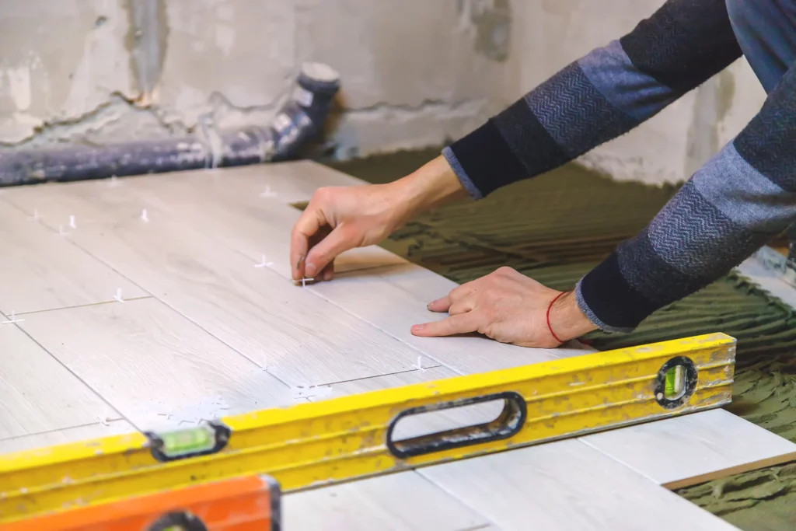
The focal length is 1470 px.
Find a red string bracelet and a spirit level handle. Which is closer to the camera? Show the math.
Red string bracelet: at (549, 316), depth ≈ 169.6 cm
Spirit level handle: at (460, 434), depth ≈ 150.8 cm
Depths: 150.8 < 169.6
Closer to the camera: spirit level handle
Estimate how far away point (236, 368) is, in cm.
169.5
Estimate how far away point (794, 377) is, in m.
1.746
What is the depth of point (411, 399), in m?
1.441
